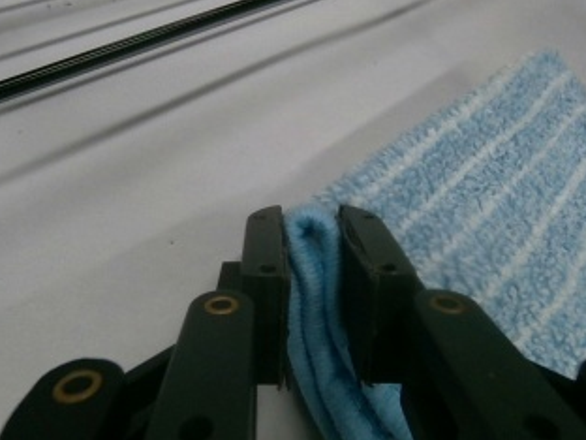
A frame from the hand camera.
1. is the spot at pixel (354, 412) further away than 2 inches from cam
yes
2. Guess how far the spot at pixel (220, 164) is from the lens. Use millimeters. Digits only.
124
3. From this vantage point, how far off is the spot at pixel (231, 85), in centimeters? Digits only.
13.9
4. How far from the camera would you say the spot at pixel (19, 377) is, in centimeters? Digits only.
8.6
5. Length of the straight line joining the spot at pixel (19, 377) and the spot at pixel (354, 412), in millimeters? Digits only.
73
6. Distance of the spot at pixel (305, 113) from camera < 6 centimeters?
no
